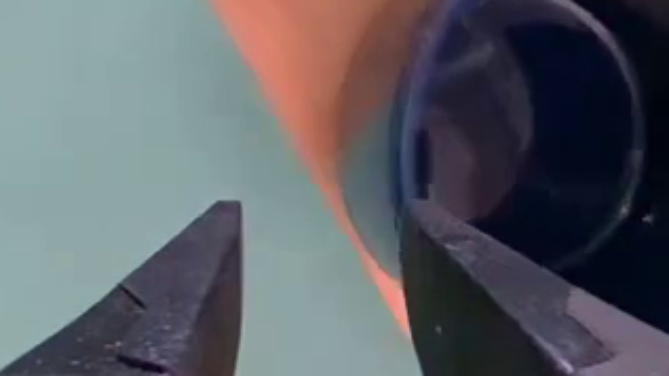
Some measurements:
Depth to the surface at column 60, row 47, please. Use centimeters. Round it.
34 centimeters

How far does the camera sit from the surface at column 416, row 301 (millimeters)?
99 millimeters

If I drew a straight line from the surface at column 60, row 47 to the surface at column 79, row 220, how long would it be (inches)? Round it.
4 inches

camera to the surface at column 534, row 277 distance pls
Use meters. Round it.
0.08 meters

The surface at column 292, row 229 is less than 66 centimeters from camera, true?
Yep

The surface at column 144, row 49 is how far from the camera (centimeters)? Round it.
35 centimeters

